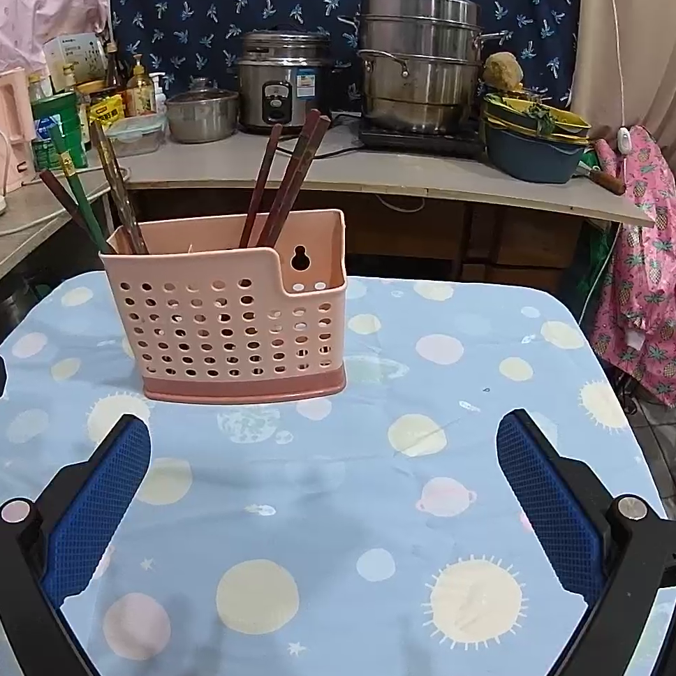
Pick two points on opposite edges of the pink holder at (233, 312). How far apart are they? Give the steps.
Real size ≈ 15.9 cm
Edges: (221, 216), (232, 403)
Size in the image = √((232 − 221)² + (403 − 216)²) = 187 px
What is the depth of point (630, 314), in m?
0.791
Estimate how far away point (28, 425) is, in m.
0.323
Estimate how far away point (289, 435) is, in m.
0.335
